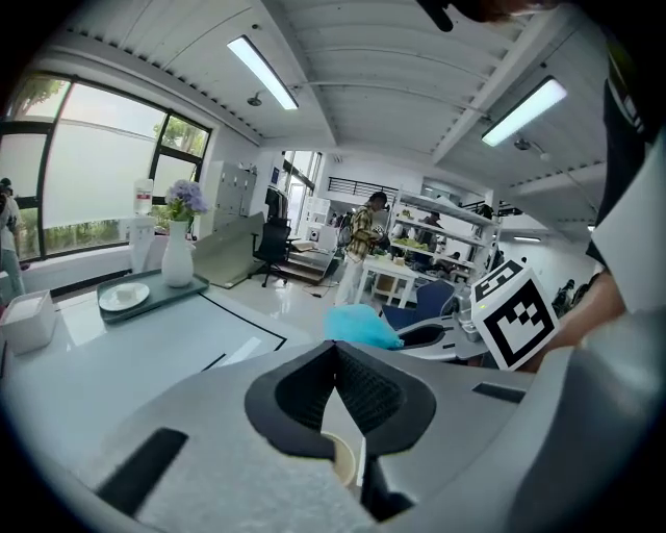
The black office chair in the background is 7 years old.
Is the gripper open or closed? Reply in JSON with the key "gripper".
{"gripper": "closed"}
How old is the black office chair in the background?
7 years old
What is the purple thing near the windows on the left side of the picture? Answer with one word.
Flowers
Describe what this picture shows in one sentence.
A wide-angle view over a gripper's black fingers shows a bright workroom with large windows on the left, a white table with a tray and a vase of flowers, and people and shelves in the background.
Find the distance between the spot at column 204, row 148 and the camera. [metres] Digits only.
2.07
